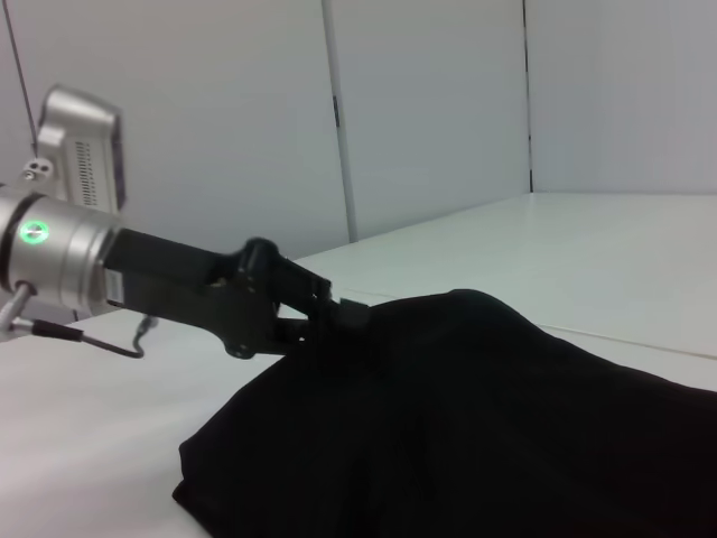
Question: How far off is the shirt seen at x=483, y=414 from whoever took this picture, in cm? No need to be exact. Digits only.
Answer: 38

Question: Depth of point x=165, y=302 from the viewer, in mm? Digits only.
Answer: 357

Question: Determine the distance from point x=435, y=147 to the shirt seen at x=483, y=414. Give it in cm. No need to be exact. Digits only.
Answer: 74

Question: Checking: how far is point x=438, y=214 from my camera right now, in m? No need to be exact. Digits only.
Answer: 1.10

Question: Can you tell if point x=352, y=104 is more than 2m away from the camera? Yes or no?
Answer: no

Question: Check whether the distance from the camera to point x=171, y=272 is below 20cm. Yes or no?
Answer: no

